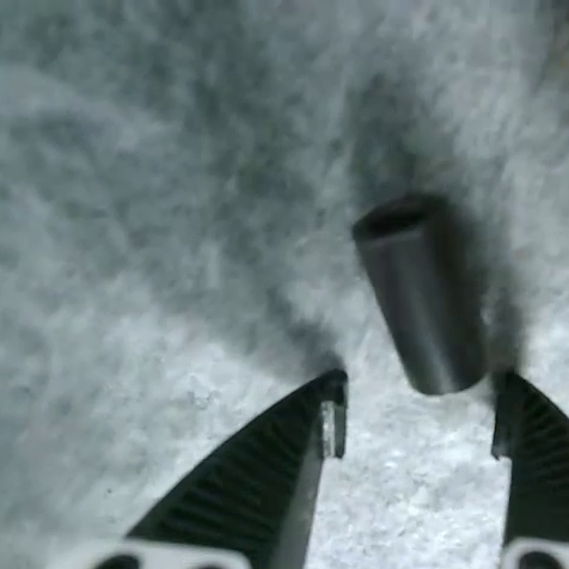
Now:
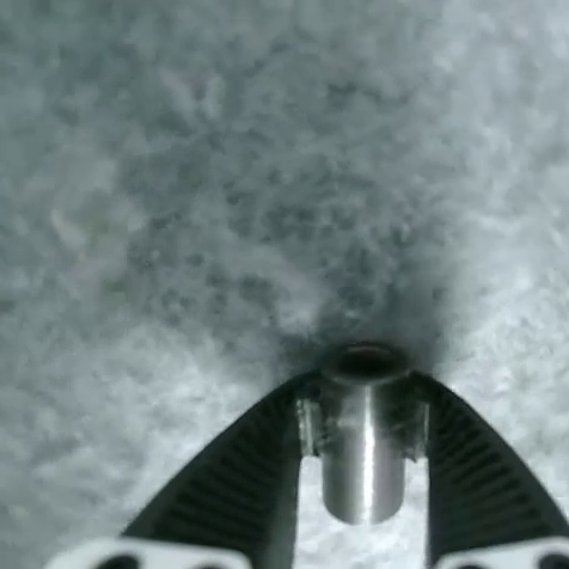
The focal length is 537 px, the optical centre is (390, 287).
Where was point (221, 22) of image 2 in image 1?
out of view
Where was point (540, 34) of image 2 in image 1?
out of view
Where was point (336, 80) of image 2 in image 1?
out of view
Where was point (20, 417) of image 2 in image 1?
out of view
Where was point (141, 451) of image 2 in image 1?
[33, 332]
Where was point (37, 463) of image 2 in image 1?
out of view
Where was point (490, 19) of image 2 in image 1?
out of view
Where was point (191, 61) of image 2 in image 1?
out of view
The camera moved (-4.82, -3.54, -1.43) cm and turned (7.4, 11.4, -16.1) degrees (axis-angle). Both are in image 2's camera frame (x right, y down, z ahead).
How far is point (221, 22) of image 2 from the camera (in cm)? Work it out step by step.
Match in image 1: out of view, so can't triangulate
Depth by eye ≈ 8.6 cm
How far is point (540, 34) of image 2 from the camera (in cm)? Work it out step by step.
Match in image 1: out of view, so can't triangulate
Depth by eye ≈ 8.8 cm
